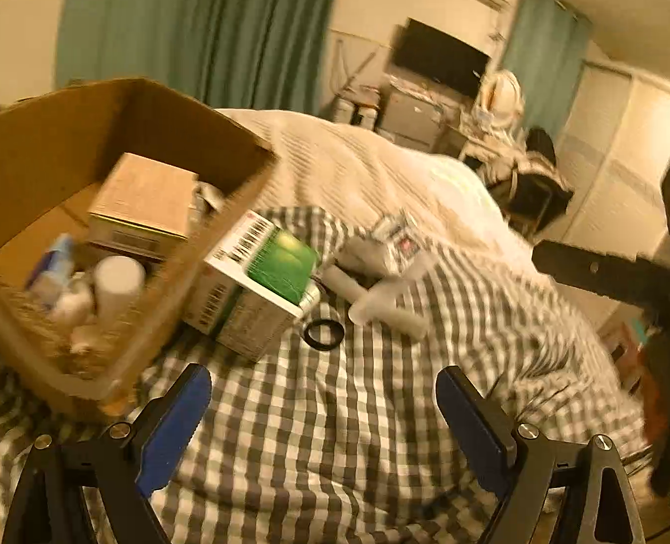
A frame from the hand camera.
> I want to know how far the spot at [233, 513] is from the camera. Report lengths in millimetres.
147 mm.
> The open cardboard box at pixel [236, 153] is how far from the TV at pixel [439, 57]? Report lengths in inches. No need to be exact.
I get 92 in.
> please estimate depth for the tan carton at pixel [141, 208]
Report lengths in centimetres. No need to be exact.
18 cm, roughly.
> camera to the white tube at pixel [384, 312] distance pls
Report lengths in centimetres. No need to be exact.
Roughly 30 cm.
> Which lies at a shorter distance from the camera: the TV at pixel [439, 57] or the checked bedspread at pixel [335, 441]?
The checked bedspread is closer.
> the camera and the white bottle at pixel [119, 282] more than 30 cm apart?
No
